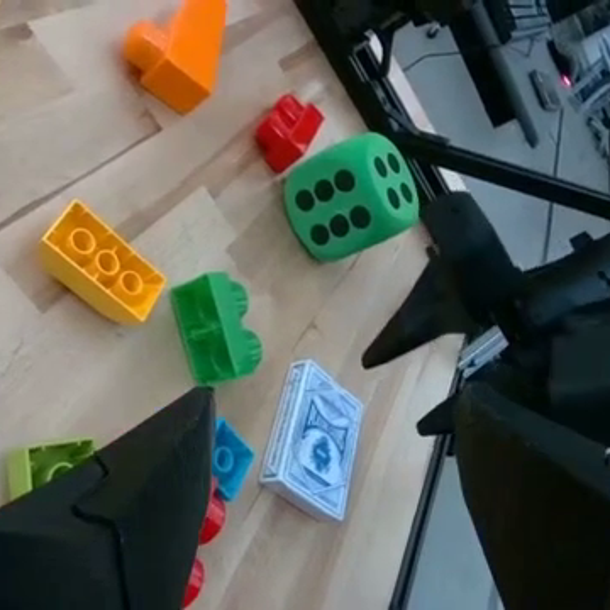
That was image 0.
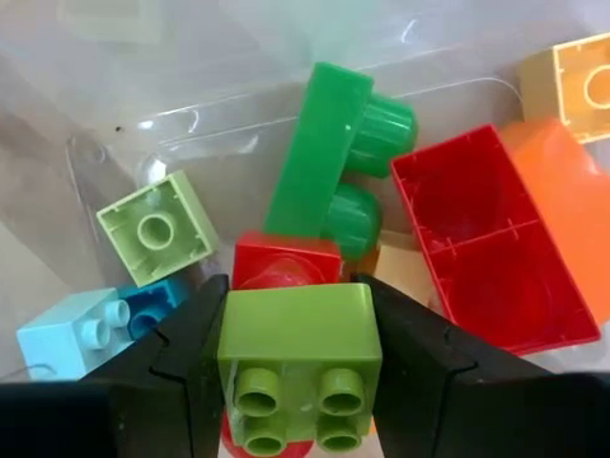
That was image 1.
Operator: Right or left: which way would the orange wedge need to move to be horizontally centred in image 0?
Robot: right
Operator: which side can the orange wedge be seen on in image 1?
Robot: right
